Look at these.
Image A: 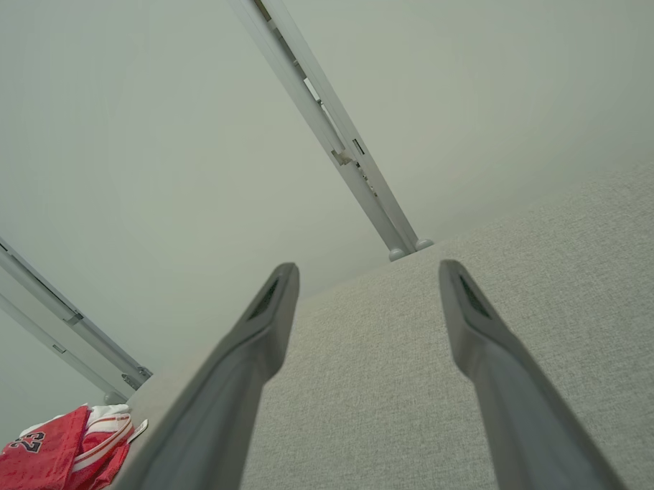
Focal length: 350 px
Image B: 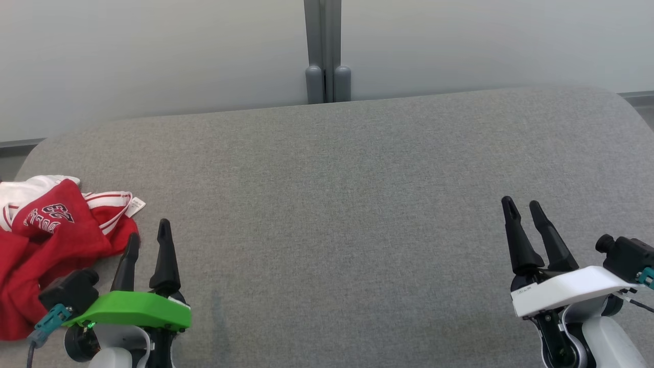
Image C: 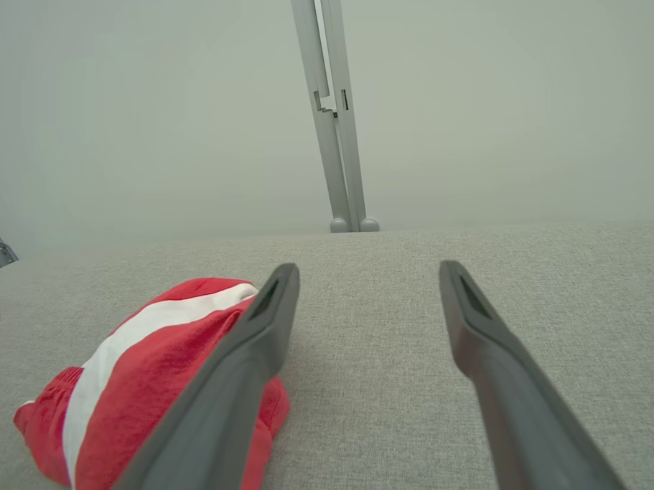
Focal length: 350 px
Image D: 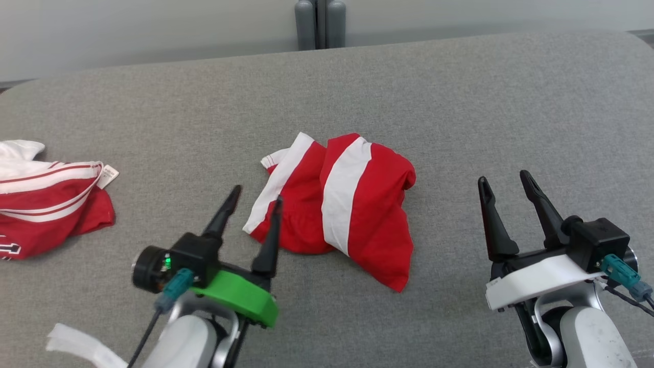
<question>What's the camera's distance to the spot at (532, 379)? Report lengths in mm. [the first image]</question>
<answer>From where the picture was taken, the spot at (532, 379) is about 68 mm away.</answer>
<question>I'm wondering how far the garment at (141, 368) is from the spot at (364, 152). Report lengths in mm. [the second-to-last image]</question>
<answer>The garment at (141, 368) lies at a distance from the spot at (364, 152) of about 572 mm.</answer>
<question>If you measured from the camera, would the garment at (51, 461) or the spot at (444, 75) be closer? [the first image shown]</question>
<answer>Looking at the garment at (51, 461) and the spot at (444, 75), what sits nearer the lens is the garment at (51, 461).</answer>
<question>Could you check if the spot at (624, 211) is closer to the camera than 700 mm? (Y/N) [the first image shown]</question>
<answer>Y</answer>
